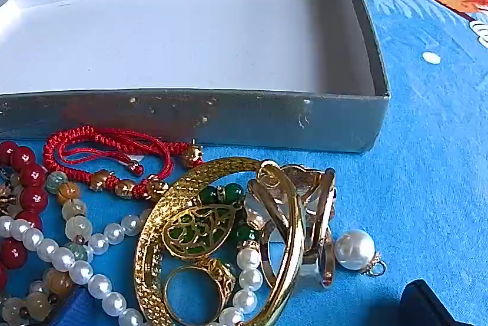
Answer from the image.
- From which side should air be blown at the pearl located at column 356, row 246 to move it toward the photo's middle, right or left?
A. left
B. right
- B.
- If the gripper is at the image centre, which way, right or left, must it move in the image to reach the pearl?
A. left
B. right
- B.
